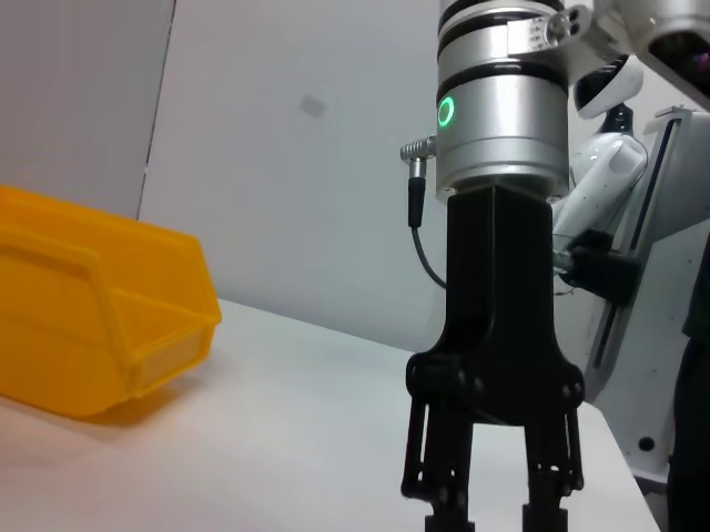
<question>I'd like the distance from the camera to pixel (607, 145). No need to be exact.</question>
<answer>Close to 1810 mm.</answer>
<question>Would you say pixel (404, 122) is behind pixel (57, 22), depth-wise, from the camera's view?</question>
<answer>Yes</answer>
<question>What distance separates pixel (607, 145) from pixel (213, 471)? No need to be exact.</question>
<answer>1645 mm or so.</answer>
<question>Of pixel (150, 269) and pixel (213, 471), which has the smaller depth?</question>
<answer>pixel (213, 471)</answer>
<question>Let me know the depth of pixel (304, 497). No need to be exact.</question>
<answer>The camera is 428 mm from pixel (304, 497).</answer>
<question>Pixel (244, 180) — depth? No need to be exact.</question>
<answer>Its depth is about 859 mm.</answer>
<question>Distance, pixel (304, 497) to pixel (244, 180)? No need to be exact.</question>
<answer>I get 513 mm.</answer>
